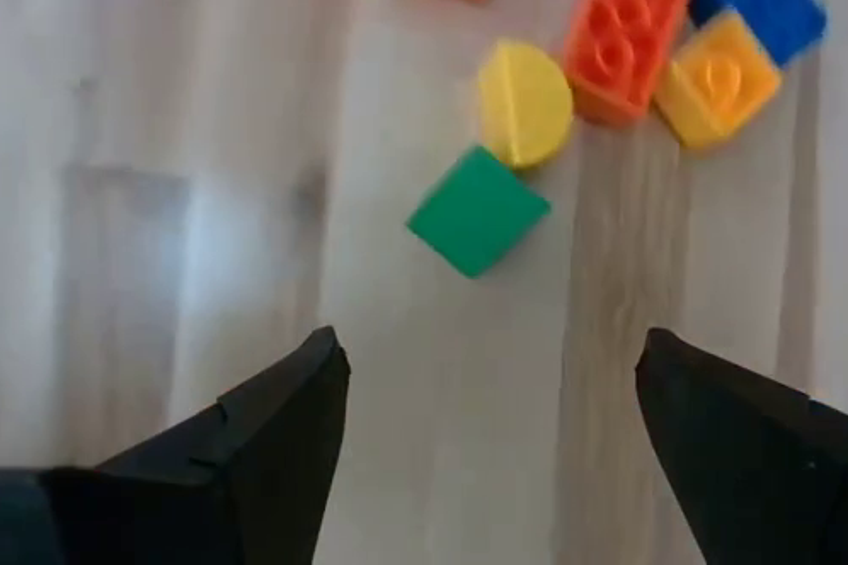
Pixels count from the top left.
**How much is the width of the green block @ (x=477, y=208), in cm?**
3 cm

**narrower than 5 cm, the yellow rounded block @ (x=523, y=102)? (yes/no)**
yes

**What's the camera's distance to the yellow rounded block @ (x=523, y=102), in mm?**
166 mm

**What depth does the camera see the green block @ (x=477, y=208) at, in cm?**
17 cm

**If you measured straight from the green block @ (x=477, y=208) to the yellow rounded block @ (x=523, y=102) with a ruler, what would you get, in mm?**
35 mm

